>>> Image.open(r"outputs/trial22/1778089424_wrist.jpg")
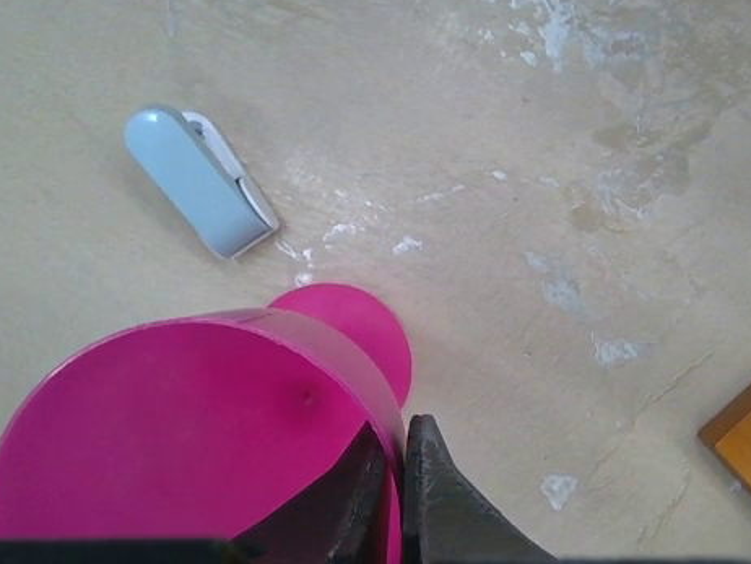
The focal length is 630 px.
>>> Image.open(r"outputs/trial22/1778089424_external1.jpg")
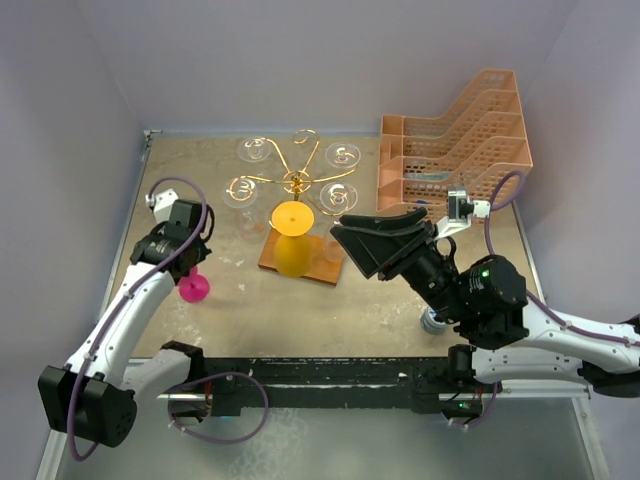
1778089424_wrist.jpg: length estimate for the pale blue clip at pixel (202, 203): 64 mm
